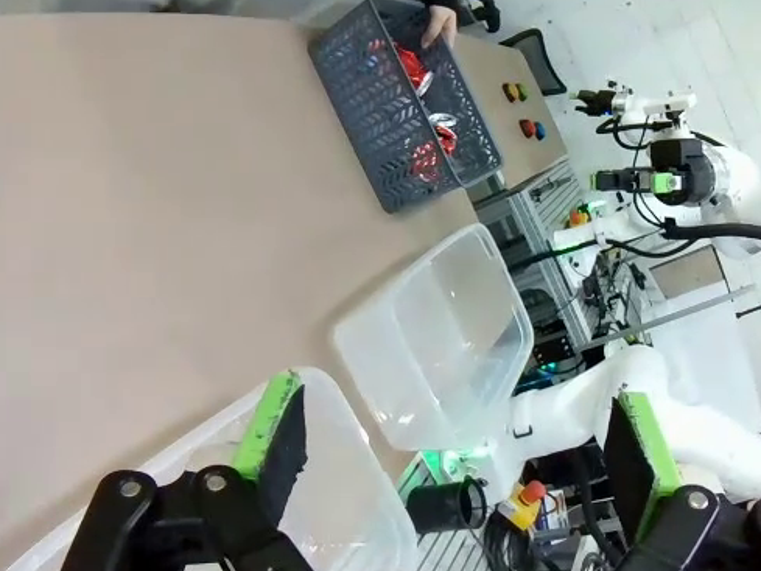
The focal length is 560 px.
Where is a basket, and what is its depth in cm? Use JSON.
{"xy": [383, 114], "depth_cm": 76.3}
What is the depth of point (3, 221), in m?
0.34
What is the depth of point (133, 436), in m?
0.38
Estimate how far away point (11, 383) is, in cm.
31.4
